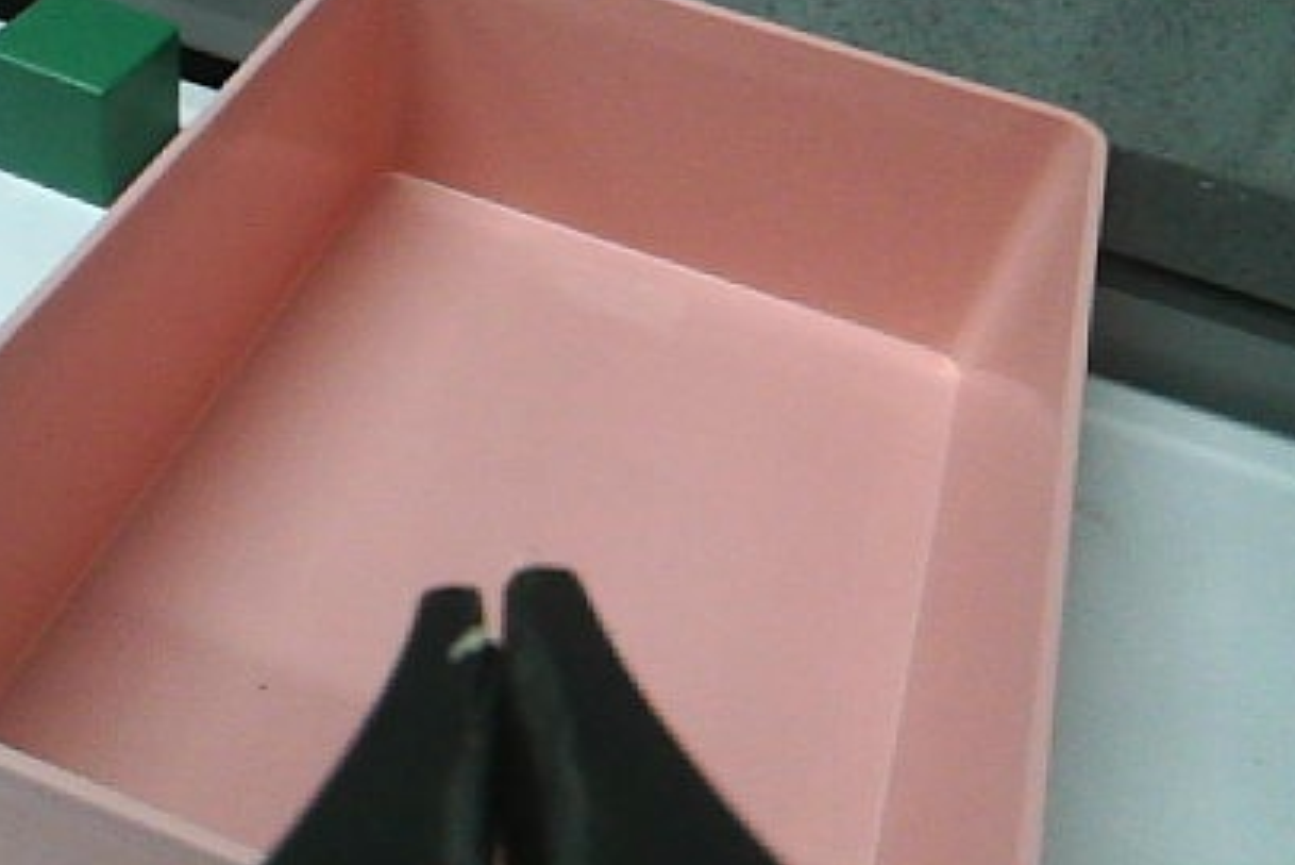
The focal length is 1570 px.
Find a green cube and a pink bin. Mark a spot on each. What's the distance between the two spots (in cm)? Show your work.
Green cube: pixel (78, 81), depth ≈ 50.9 cm
Pink bin: pixel (540, 260), depth ≈ 54.1 cm
Offset in the image plane ≈ 16.1 cm
Depth offset = 54.1 - 50.9 = 3.2 cm
Straight-line distance = sqrt(offset in the image plane^2 + depth offset^2) = sqrt(16.1^2 + 3.2^2) = 16.4 cm
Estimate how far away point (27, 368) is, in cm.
36.0
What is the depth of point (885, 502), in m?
0.480
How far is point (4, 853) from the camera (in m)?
0.304
